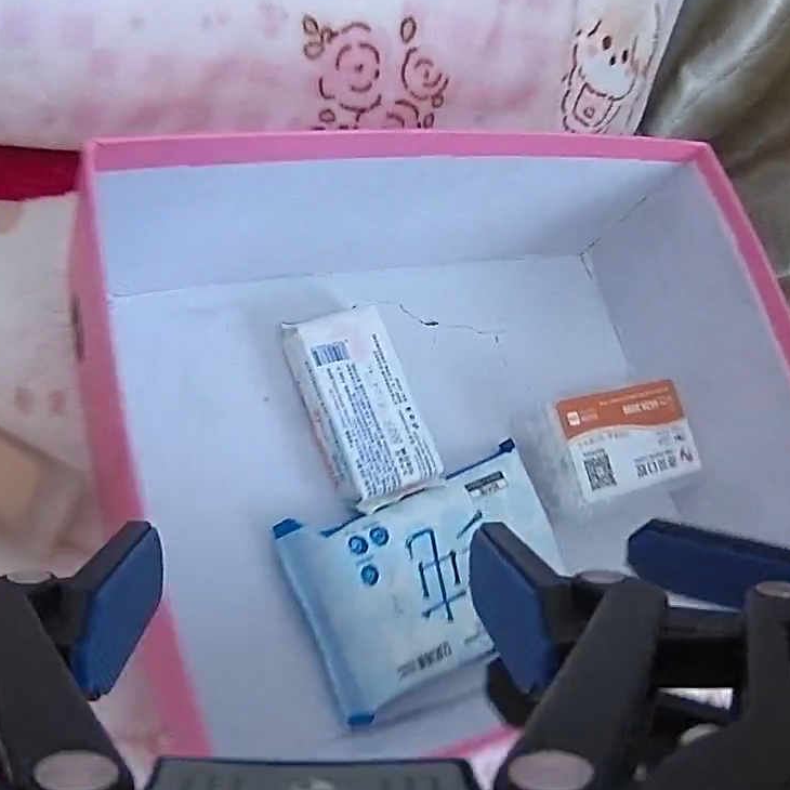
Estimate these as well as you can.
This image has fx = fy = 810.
the white packet near (x=371, y=415) span across (millimetres) = 44
est. length of the white packet near (x=371, y=415) (millimetres) = 81
the blue pouch near (x=398, y=604) to the pink box near (x=210, y=477) straight line (millimetres) = 89
true distance the white packet near (x=371, y=415) to the orange-label packet near (x=620, y=447) (millimetres) = 119
lens-to-white packet near (x=371, y=415) distance (millimetres) = 326
